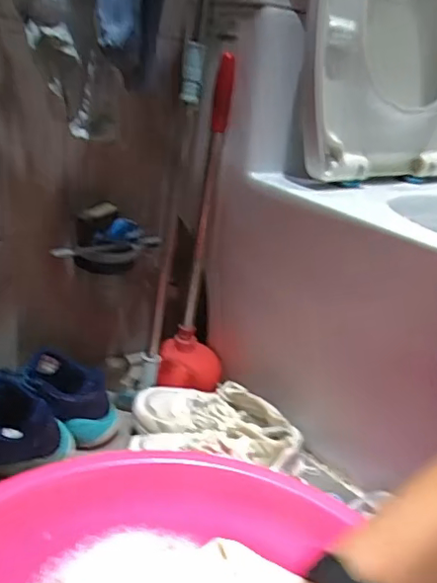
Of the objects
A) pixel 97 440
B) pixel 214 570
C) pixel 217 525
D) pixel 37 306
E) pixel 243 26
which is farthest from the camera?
pixel 37 306

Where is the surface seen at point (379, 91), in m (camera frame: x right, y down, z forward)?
(0.222, -0.277, 0.772)

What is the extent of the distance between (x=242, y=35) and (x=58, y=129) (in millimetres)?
278

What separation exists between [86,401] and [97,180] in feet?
1.115

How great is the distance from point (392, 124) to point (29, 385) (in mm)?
632

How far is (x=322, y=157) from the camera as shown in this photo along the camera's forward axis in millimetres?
760

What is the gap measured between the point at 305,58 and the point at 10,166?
0.445m

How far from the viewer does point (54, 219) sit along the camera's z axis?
86.9cm

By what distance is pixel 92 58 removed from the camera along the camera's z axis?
0.641m

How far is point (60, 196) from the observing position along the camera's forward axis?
855 millimetres

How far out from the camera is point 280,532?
0.558 meters

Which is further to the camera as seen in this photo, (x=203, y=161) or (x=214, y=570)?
(x=203, y=161)

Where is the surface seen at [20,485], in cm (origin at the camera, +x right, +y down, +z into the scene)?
(-19.1, 18.7, 51.8)

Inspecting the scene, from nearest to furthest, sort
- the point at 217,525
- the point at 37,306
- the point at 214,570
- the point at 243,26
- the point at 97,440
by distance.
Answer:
the point at 214,570 → the point at 217,525 → the point at 243,26 → the point at 97,440 → the point at 37,306

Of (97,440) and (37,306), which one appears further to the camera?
(37,306)

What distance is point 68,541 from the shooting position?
21.45 inches

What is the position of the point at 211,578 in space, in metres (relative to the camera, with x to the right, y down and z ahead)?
(-0.007, 0.272, 0.511)

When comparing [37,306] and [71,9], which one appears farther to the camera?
[37,306]

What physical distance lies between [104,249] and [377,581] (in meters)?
0.604

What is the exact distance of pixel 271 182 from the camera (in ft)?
2.541

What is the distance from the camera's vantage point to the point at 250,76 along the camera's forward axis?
0.791 meters

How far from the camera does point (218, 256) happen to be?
942mm

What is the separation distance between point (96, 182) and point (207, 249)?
0.211 m
